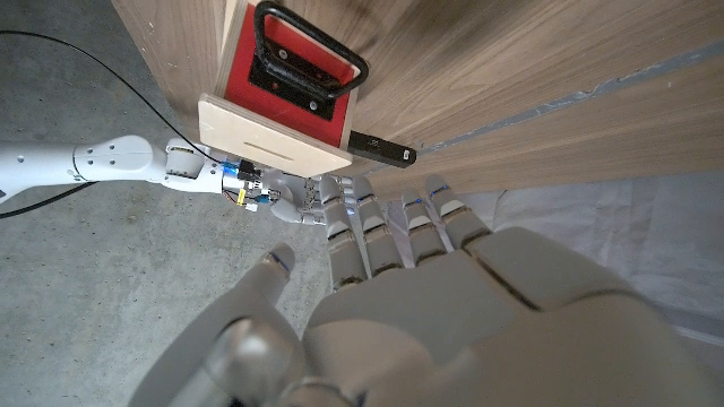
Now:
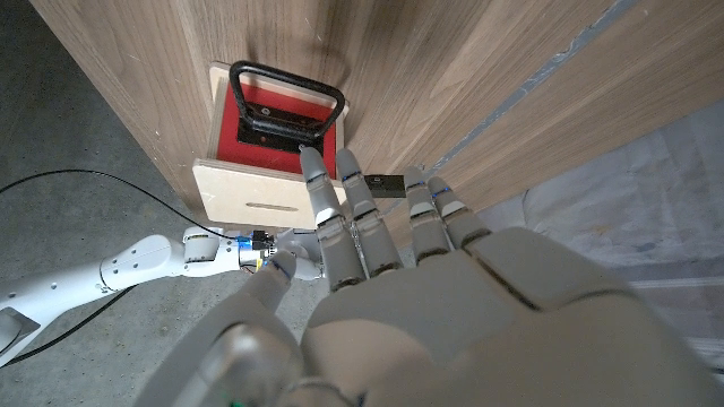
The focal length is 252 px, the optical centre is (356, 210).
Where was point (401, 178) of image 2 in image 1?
[398, 147]
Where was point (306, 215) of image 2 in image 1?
[300, 166]
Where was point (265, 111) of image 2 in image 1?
[282, 54]
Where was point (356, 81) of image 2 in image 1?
[384, 50]
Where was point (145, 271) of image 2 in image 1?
[122, 171]
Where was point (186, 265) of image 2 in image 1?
[166, 176]
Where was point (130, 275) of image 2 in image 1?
[106, 170]
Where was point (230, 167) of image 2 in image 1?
[237, 112]
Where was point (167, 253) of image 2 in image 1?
[148, 159]
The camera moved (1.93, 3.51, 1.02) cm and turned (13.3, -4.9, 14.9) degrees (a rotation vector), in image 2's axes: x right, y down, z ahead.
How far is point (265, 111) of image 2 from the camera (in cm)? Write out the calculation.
Match in image 1: (282, 54)
Lens distortion: small, but non-square pixels can throw off triangulation
Depth ≈ 25.5 cm
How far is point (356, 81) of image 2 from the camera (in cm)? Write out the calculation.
Match in image 1: (384, 50)
Lens distortion: small, but non-square pixels can throw off triangulation
Depth ≈ 27.5 cm
